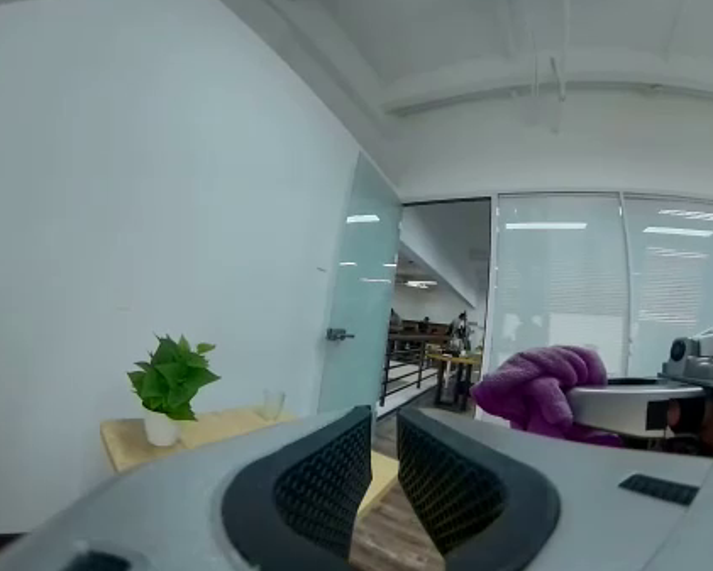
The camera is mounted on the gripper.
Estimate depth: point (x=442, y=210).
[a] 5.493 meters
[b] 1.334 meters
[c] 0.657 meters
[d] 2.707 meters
[d] 2.707 meters
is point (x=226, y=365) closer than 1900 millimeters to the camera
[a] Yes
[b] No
[a] Yes
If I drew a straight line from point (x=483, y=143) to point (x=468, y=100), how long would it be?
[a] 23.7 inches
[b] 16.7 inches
[a] 23.7 inches
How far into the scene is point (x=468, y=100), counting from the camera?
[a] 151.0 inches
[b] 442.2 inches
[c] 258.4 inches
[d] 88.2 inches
[d] 88.2 inches
